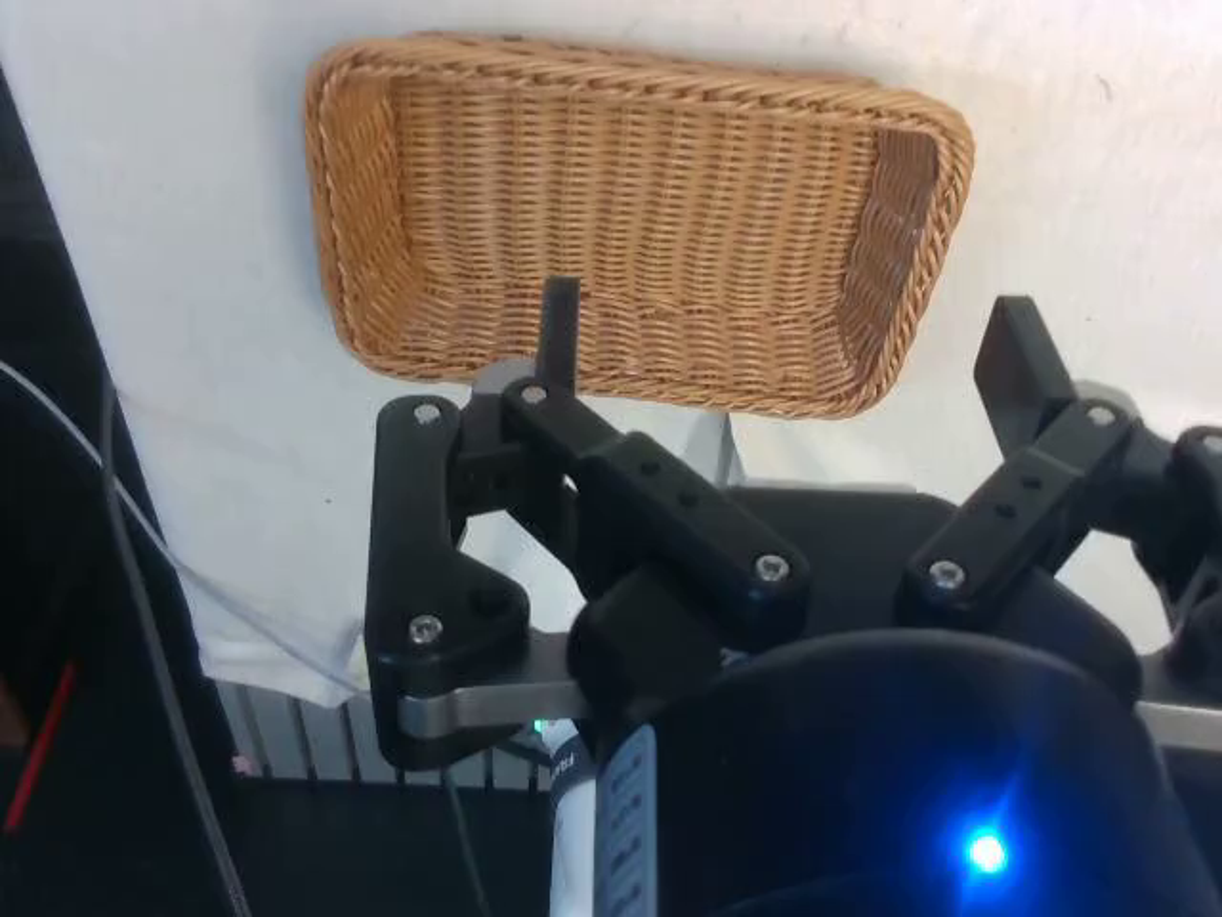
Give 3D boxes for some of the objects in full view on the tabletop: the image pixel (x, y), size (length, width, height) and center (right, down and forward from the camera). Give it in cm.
- brown wicker basket: [736, 239], [29.1, 18.3, 6.9], [1.0, -11.8, 57.5] cm

